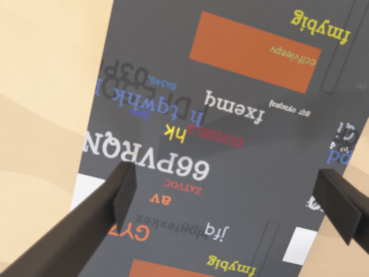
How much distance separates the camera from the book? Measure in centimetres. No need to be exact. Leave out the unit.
13
